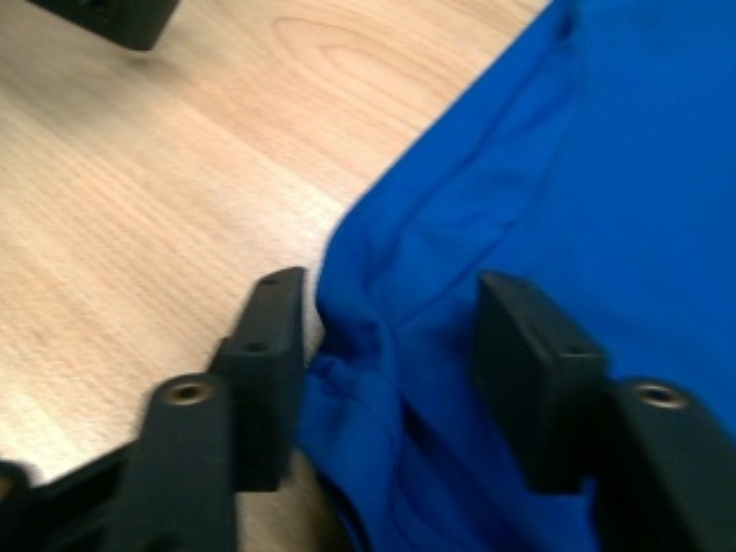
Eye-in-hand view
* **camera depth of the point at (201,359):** 10.9 centimetres.
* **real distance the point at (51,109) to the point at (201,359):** 9.4 centimetres.
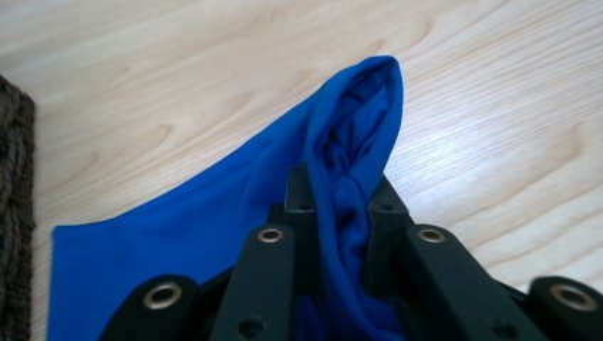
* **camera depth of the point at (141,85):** 19.3 centimetres.
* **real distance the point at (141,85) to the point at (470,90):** 19.2 centimetres.
